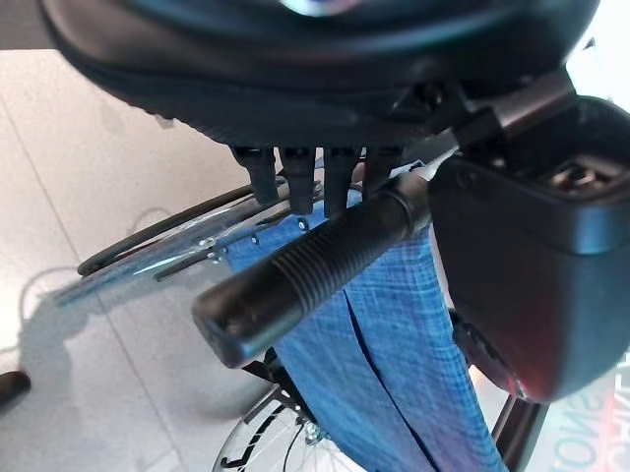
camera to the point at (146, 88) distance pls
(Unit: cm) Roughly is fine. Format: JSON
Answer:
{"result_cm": 5}
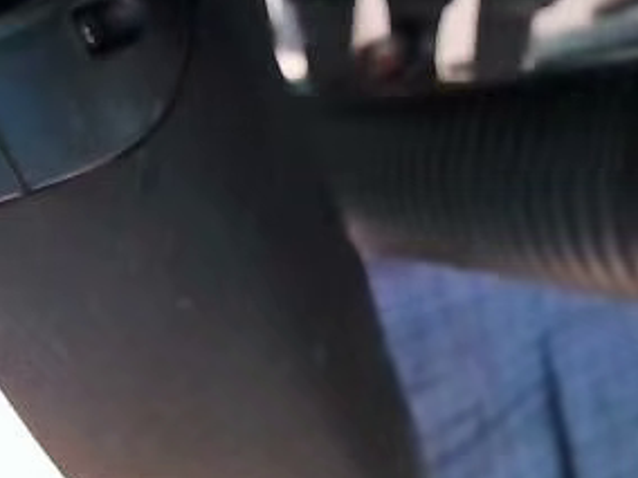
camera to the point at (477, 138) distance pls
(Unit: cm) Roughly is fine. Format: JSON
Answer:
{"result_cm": 12}
